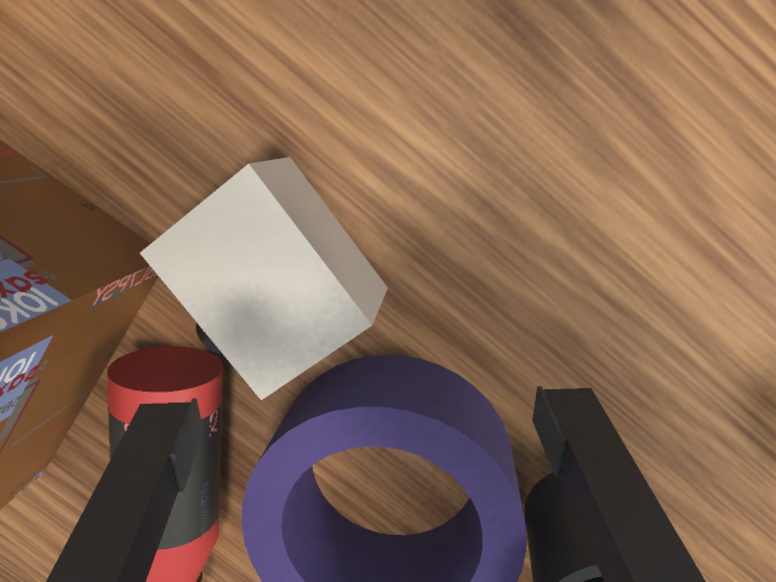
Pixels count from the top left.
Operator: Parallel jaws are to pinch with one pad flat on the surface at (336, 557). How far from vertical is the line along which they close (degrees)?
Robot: 90
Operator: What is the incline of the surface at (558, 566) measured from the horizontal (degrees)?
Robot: 88
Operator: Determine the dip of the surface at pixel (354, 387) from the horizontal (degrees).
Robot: 90
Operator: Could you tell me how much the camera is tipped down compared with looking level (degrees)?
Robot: 73
